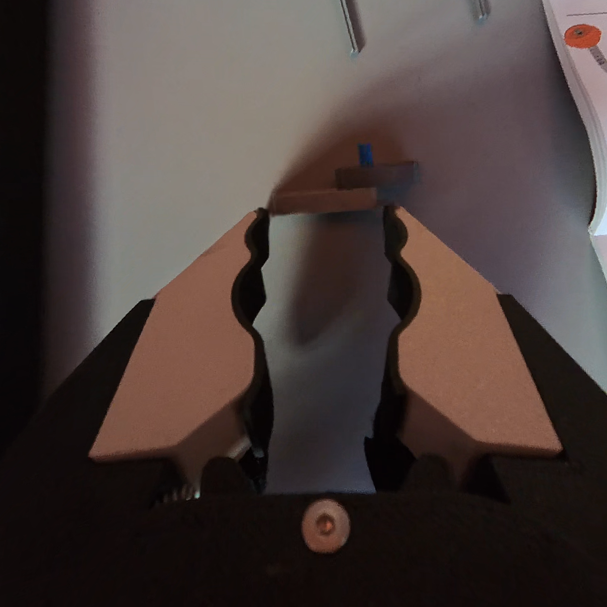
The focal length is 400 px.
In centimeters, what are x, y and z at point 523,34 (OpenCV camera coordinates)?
(9.7, -11.8, 15.3)

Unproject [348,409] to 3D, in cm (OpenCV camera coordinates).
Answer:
(1.8, 3.7, 15.5)

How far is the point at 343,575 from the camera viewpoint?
51 millimetres

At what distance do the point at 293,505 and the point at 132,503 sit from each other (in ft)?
0.076

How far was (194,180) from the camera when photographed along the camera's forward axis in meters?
0.155

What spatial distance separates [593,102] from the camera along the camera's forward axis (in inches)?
5.45

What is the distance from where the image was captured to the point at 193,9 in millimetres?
154

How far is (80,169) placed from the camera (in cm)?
15.5

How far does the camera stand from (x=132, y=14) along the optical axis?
15.5 centimetres

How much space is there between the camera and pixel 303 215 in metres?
0.155

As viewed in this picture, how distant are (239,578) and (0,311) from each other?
0.131 meters

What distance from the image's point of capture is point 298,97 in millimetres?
154

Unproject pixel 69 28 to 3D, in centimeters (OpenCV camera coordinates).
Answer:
(-9.4, -11.3, 15.5)

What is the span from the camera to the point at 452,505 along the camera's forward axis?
2.18 inches
